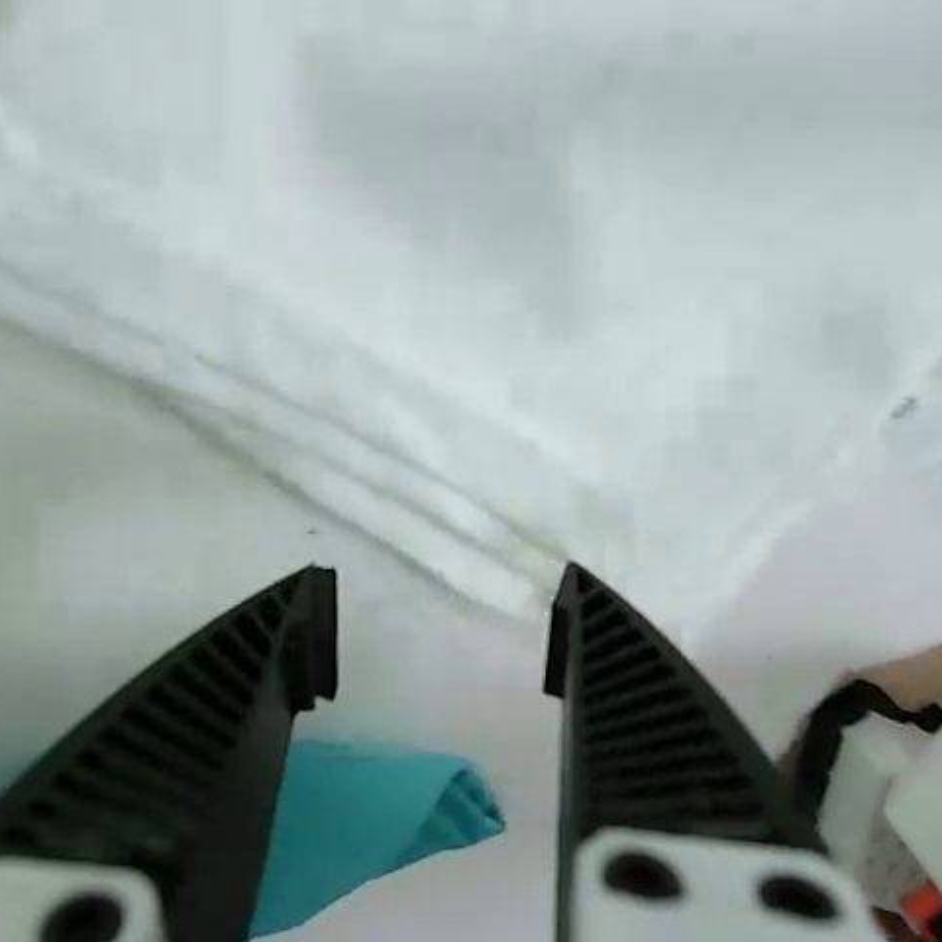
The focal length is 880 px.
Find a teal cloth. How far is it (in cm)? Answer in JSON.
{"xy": [366, 817], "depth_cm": 20.1}
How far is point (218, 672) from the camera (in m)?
0.108
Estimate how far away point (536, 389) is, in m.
0.171
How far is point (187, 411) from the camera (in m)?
0.161
